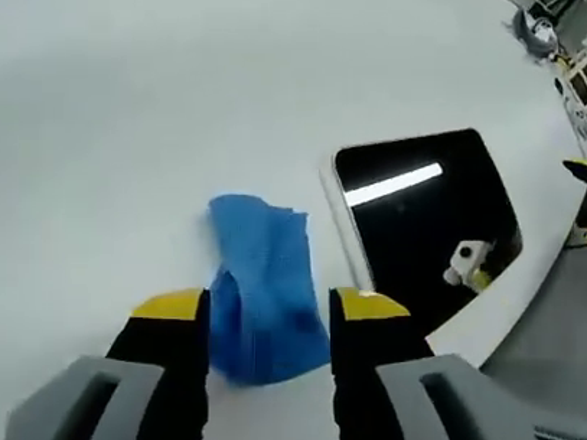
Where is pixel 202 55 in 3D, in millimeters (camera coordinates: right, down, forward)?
(-77, -139, 225)

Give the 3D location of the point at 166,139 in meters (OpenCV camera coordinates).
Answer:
(-0.090, -0.056, 0.199)

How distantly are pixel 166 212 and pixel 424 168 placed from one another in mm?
220

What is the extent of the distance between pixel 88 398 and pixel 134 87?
8.78 inches

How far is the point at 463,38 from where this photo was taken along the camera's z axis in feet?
1.395

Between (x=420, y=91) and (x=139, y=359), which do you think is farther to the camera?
(x=420, y=91)

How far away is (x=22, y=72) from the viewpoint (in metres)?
0.166

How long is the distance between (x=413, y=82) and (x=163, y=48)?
0.268 meters

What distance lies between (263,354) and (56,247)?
0.148 m

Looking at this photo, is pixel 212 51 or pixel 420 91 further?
pixel 420 91

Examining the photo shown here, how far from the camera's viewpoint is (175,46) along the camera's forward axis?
219mm

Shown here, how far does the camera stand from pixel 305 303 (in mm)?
177

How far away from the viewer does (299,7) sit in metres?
0.284

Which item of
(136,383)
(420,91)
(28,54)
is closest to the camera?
(136,383)

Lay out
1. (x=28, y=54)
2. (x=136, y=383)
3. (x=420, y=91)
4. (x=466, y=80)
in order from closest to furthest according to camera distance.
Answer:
(x=136, y=383)
(x=28, y=54)
(x=420, y=91)
(x=466, y=80)

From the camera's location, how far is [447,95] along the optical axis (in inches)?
12.82

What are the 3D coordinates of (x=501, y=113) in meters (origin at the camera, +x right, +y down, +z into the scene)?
(0.331, -0.146, 0.376)

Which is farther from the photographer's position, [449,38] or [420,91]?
[449,38]

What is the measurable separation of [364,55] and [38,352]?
0.397m

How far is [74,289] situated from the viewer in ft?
0.517

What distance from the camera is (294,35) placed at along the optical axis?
0.870 ft

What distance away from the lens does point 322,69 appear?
0.857 feet

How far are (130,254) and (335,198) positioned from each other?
0.476ft
